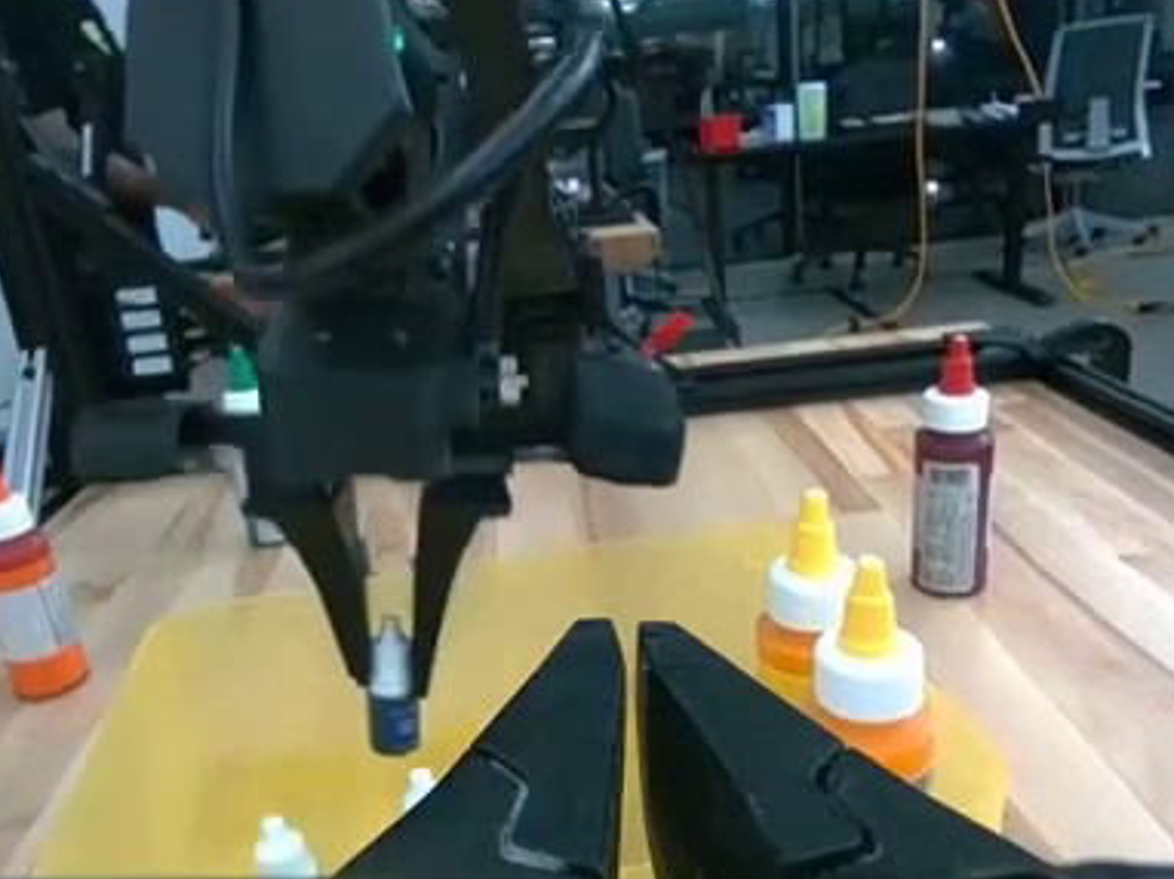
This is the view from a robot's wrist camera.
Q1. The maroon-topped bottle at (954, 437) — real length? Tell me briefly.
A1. Looks like 11.9 cm.

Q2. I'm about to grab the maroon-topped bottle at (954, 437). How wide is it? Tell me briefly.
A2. About 3.4 cm across.

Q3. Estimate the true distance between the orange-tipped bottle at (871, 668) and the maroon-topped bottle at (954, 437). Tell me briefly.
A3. 23.3 cm

